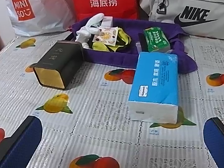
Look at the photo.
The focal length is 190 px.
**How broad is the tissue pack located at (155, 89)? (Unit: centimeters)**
8.8 cm

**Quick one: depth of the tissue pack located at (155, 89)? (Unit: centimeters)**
33.6 cm

